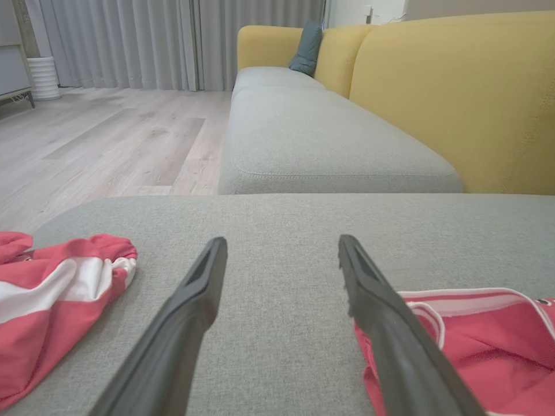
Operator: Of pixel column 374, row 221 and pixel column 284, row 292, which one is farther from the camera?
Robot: Pixel column 374, row 221.
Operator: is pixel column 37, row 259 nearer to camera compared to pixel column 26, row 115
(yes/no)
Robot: Yes.
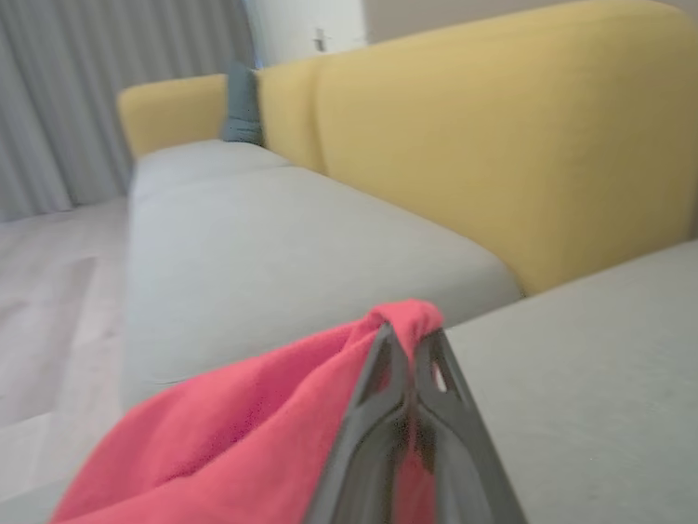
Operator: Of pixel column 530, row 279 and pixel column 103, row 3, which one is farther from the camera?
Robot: Pixel column 103, row 3.
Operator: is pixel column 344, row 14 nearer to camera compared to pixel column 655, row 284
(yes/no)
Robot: No.
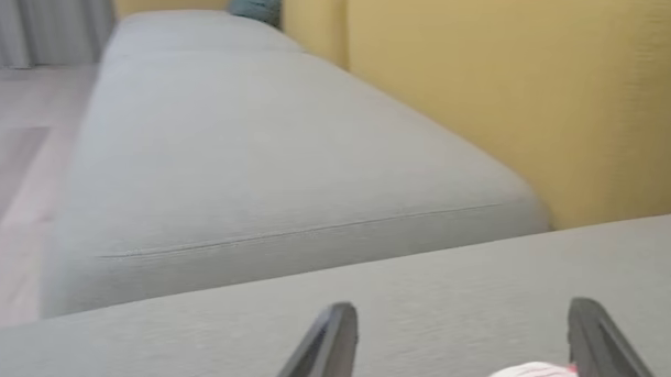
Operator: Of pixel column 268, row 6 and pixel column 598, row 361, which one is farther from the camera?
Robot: Pixel column 268, row 6.
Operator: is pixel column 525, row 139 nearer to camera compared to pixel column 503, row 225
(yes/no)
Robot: No.
